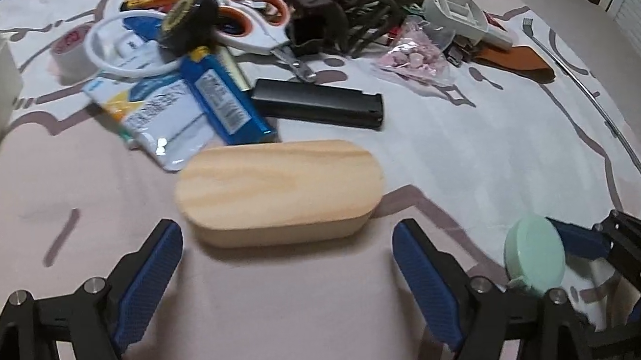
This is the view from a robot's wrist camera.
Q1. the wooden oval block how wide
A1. About 4.2 cm

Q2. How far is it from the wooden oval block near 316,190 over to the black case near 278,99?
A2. About 6.8 cm

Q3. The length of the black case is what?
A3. About 7.6 cm

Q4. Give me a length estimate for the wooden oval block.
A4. About 8.3 cm

